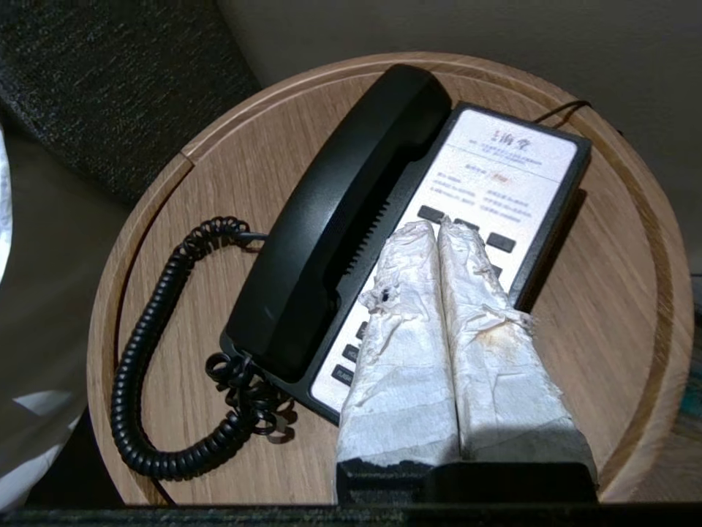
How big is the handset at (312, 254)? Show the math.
Physical span ≈ 19.6 cm
Edges: (253, 361), (418, 68)
Span in the image = √((418 - 253)² + (361 - 68)²) = 336 px
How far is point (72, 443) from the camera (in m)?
0.585
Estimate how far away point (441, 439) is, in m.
0.069
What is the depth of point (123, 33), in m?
0.481
